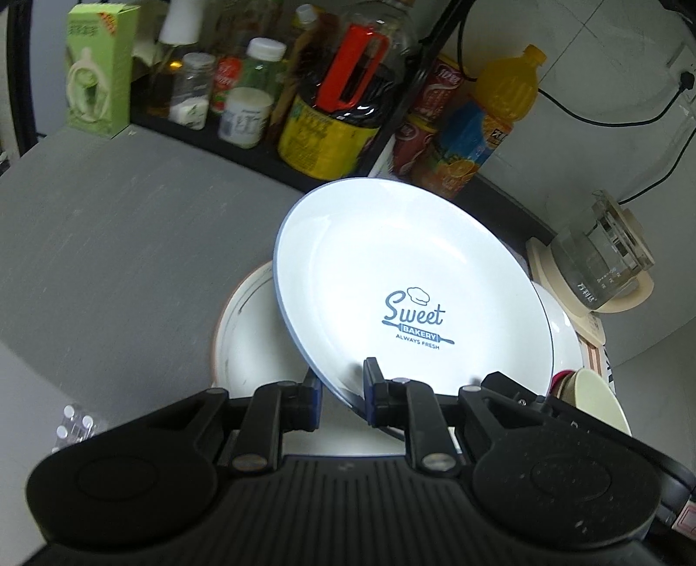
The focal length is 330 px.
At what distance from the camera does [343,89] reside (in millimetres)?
259

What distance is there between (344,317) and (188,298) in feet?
0.447

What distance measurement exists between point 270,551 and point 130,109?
444 millimetres

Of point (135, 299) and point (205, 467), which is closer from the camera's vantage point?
point (205, 467)

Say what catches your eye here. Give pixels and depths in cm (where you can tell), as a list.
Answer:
- cream bowl (596, 400): 24.2 cm
- green box (99, 70)

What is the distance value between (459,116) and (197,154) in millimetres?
333

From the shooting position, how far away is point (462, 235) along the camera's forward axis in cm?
22.5

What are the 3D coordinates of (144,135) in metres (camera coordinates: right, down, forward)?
(-0.242, -0.188, 0.303)

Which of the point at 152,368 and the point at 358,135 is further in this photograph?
the point at 358,135

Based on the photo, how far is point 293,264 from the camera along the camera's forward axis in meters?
0.171

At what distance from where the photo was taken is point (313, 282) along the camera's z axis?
0.178 meters

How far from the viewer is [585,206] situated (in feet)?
1.548

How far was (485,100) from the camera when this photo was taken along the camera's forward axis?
32.9 cm

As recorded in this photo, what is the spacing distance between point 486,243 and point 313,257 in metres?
0.131

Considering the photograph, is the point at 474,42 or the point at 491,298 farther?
the point at 474,42

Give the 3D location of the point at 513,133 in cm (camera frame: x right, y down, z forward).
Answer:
(26.9, -25.1, 42.2)

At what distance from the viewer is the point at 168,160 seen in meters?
0.300

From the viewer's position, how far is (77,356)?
17.0 centimetres
